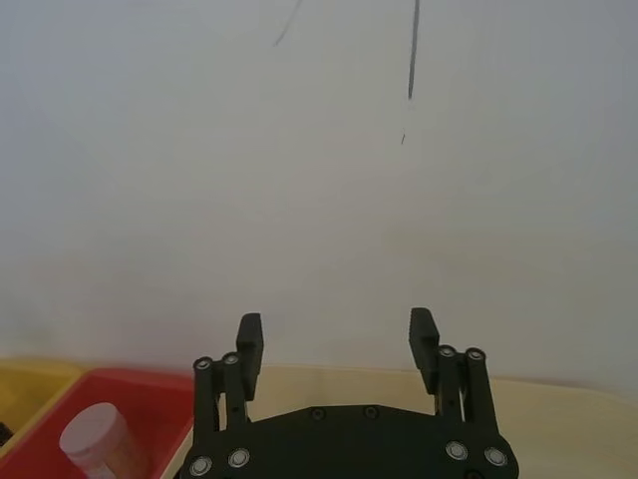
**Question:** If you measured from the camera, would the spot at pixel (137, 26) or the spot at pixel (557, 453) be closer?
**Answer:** the spot at pixel (137, 26)

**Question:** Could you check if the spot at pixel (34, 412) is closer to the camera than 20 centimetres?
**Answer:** no

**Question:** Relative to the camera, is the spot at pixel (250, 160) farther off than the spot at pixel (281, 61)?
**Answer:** yes

